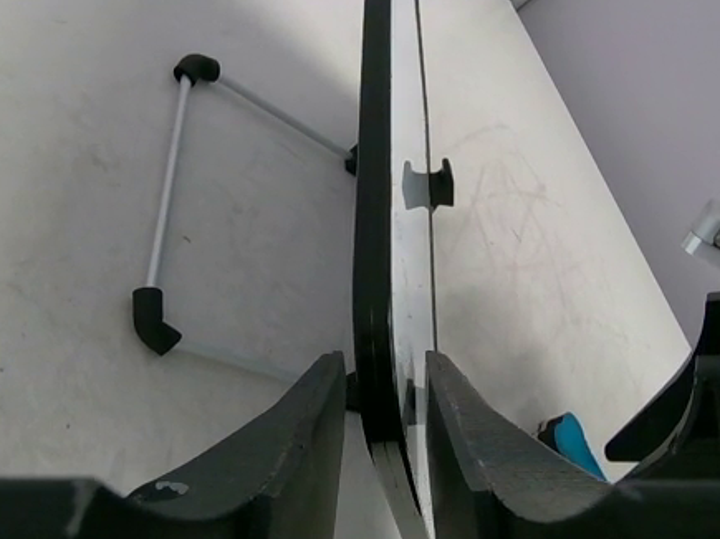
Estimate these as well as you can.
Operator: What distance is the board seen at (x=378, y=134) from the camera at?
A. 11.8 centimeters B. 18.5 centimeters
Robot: A
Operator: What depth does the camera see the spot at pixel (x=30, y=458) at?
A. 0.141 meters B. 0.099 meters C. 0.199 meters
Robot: C
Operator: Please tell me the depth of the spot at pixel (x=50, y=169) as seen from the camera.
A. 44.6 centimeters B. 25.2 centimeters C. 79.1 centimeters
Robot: B
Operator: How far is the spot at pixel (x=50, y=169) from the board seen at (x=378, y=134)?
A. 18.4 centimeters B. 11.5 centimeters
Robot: A
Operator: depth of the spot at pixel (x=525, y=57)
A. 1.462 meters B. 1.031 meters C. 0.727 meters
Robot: C
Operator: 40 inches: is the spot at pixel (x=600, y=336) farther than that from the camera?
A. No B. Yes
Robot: A
